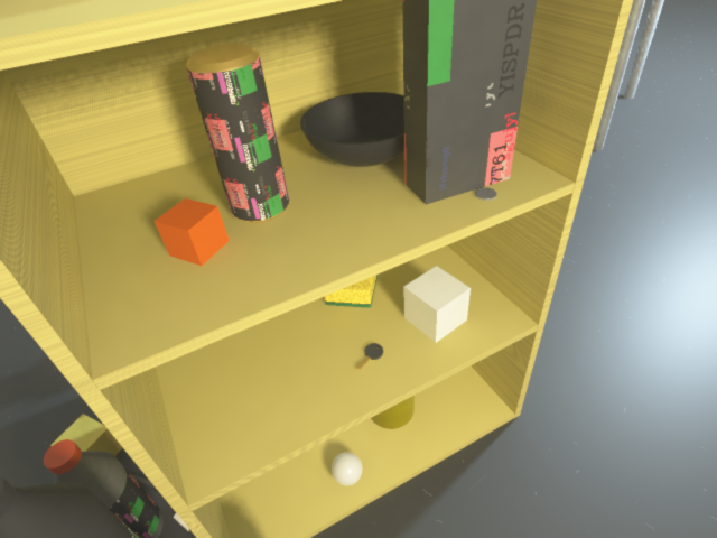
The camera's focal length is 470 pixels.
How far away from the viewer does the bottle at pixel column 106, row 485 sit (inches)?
roughly 19.4 in
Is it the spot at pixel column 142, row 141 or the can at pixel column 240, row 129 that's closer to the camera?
the can at pixel column 240, row 129
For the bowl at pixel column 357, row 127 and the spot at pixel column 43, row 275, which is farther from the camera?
the bowl at pixel column 357, row 127
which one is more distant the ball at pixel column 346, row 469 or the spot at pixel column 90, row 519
the ball at pixel column 346, row 469
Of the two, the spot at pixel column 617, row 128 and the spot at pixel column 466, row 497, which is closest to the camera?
the spot at pixel column 466, row 497
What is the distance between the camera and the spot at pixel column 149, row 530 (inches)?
roughly 22.3 in
